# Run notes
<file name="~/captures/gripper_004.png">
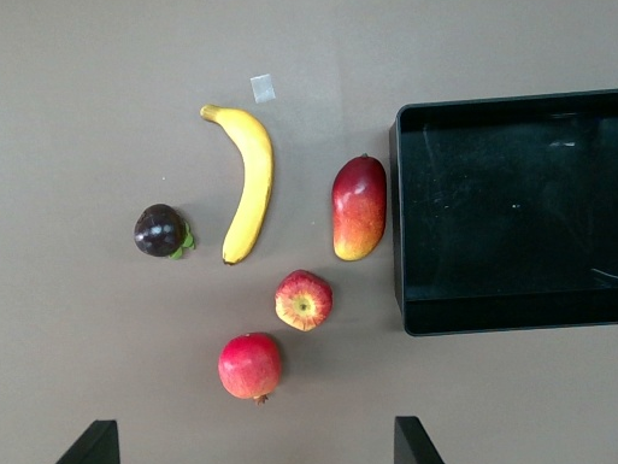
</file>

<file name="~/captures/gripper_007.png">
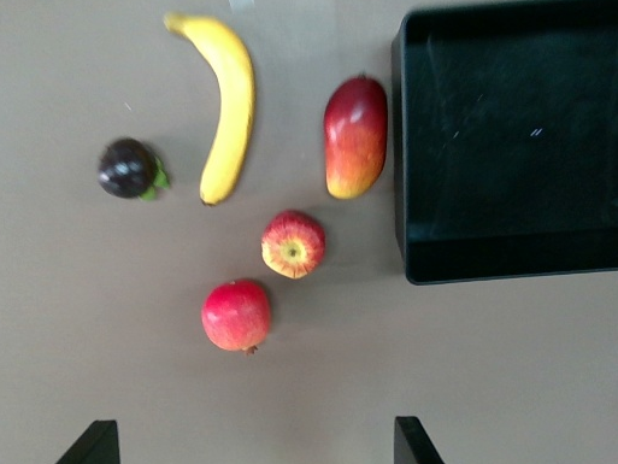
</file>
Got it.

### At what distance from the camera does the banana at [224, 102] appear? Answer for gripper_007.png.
463 millimetres

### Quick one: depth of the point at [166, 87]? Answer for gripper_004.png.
561 millimetres

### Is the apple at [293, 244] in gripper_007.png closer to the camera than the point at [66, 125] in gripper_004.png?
yes

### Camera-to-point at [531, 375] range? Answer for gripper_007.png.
597 millimetres

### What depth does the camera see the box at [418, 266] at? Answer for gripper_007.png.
479 millimetres

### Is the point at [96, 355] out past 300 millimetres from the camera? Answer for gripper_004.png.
yes

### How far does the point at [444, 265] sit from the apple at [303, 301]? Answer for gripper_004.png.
188 millimetres

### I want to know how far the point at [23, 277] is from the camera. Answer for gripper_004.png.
592 millimetres

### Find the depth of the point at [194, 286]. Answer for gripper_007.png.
556 millimetres

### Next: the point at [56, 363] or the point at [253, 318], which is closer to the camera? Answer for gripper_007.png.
the point at [253, 318]

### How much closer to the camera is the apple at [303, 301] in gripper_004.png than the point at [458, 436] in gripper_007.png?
86 millimetres

